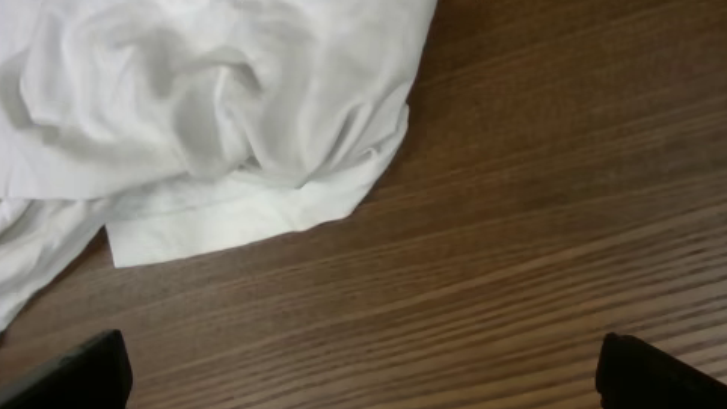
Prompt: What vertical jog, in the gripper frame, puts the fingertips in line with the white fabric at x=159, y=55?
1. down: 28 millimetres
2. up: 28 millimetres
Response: 2.

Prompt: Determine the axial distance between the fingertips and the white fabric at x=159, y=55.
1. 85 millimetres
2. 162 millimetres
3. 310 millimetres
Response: 2.

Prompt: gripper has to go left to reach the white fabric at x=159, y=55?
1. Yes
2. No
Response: 1.

